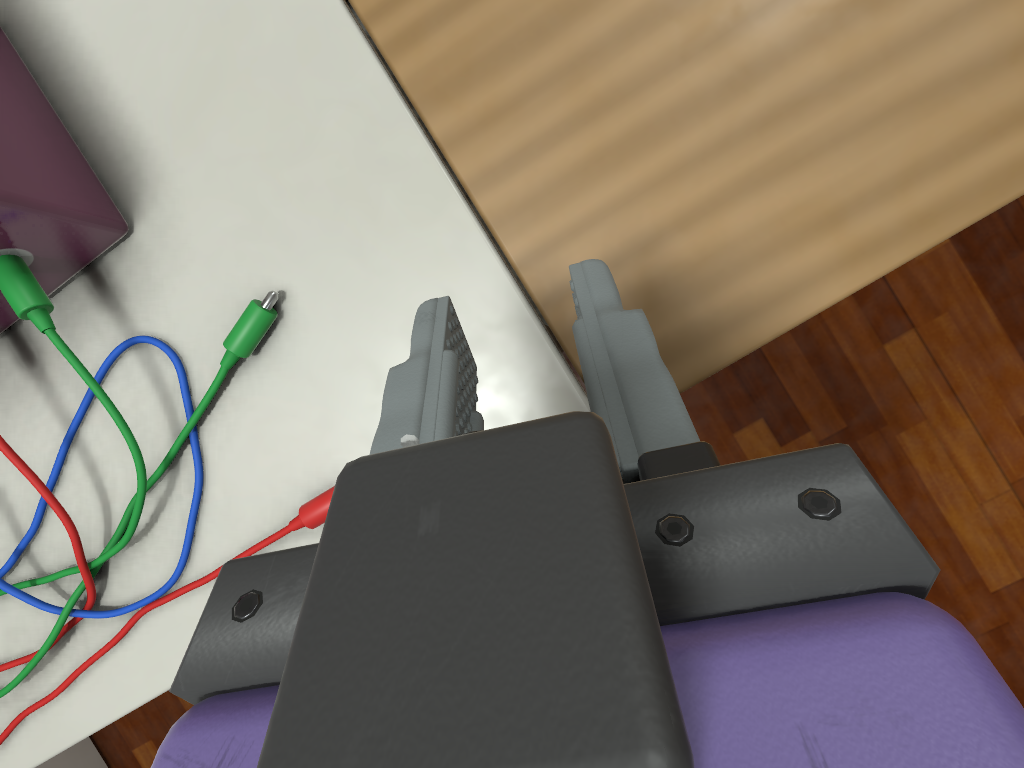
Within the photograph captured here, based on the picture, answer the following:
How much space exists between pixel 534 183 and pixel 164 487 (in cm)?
25.9

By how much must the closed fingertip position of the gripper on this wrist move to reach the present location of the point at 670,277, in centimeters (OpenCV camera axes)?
(7.3, -3.1, 9.0)

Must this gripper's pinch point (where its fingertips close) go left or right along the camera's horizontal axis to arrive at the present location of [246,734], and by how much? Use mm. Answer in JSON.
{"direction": "left", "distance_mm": 33}

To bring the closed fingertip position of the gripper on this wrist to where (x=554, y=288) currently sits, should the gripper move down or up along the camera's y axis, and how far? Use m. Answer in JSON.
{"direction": "up", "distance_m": 0.027}

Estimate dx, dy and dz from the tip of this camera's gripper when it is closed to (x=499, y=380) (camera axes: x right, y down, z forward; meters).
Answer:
(-0.009, 0.018, 0.104)

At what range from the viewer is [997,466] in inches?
38.97

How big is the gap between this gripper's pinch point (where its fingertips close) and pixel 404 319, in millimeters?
122

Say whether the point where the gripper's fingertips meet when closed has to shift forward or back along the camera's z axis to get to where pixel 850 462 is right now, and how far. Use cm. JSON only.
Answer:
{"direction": "back", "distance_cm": 9.0}

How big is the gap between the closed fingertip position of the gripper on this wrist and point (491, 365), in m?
0.105

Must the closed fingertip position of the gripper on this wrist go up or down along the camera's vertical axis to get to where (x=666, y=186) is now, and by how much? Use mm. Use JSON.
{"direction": "up", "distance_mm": 73}

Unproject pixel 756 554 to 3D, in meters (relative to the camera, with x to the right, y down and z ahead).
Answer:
(0.029, 0.020, 0.062)

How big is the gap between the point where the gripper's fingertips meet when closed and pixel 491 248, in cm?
11.1

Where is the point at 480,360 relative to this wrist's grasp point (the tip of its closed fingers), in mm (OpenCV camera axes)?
(-18, 8, 104)

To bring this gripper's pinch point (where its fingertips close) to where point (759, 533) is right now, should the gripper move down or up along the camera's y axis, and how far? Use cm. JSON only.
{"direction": "down", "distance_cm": 3.8}

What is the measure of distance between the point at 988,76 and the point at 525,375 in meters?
0.240

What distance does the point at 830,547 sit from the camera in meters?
0.060

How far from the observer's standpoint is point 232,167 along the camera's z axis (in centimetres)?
26.9

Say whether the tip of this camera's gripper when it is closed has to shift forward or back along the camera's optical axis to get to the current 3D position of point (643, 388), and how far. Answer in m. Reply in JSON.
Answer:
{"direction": "back", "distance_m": 0.057}

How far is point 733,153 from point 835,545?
0.747ft

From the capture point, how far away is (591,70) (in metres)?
0.244
